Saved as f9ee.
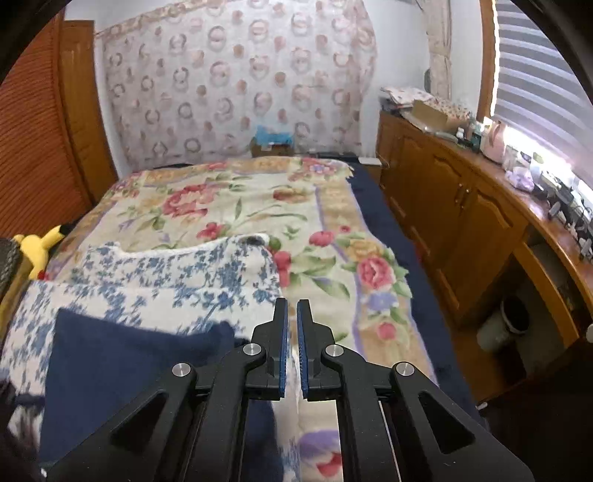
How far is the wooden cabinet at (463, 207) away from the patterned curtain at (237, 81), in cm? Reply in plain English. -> Estimated: 173.7 cm.
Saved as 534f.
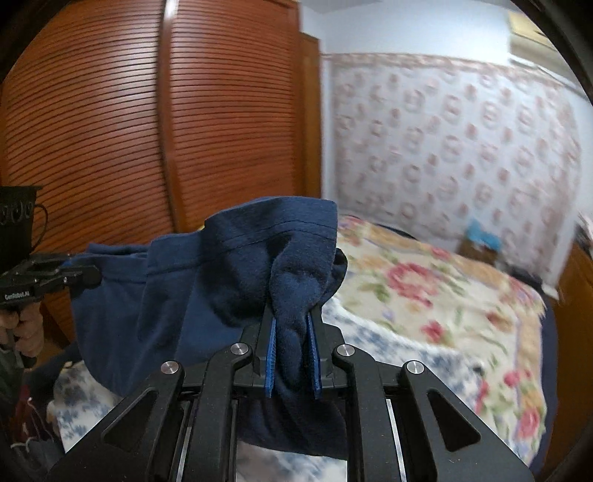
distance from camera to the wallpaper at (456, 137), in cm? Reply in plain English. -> I'd estimate 123.5 cm.
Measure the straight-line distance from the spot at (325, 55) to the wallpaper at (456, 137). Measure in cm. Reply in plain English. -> About 141.9 cm.
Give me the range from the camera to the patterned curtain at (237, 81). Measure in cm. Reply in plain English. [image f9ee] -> 140.8 cm or so.
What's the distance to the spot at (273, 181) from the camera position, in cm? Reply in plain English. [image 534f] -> Depth: 111.6 cm.
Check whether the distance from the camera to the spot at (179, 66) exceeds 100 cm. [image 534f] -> No
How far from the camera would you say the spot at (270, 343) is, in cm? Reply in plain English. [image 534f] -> Around 8.2 cm.
